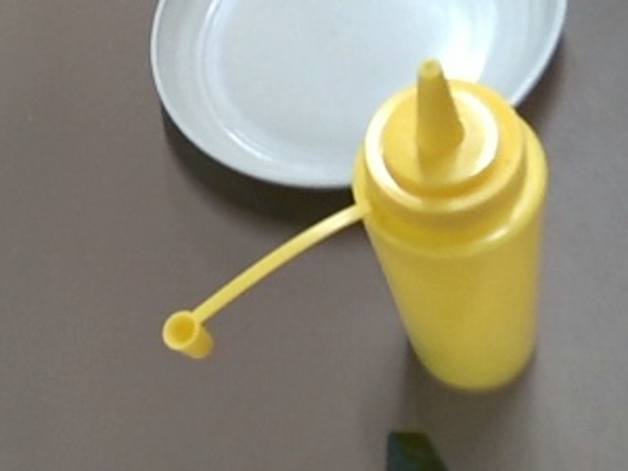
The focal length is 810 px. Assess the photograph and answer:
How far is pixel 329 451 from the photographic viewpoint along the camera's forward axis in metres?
0.324

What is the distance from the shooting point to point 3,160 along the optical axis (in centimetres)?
42.4

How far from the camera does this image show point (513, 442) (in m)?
0.310

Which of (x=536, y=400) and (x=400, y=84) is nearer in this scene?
(x=536, y=400)

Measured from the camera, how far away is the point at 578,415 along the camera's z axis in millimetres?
309

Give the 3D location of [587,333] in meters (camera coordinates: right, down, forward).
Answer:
(0.100, 0.036, 0.321)

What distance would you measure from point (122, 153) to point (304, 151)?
10.1 cm

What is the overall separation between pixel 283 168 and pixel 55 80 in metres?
0.164

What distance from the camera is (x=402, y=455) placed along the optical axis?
0.143 metres

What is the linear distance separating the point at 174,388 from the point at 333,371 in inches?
2.71

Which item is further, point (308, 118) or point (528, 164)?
point (308, 118)

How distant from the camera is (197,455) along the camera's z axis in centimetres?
33.5

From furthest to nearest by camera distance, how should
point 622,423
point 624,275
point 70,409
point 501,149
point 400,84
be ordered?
point 400,84, point 70,409, point 624,275, point 622,423, point 501,149

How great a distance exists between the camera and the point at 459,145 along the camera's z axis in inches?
7.58

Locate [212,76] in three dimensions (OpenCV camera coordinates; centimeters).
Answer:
(-5.2, -8.1, 40.3)

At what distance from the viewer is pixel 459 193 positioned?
0.636ft

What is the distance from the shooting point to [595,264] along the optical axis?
33.2 cm

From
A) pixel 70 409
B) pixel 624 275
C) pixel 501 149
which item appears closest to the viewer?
pixel 501 149

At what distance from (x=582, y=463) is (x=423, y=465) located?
184 mm

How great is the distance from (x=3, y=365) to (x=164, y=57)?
0.554 ft

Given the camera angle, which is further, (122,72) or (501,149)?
(122,72)

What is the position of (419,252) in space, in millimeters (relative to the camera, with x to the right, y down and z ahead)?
(25, 4, 207)

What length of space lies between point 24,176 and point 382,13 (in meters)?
0.204
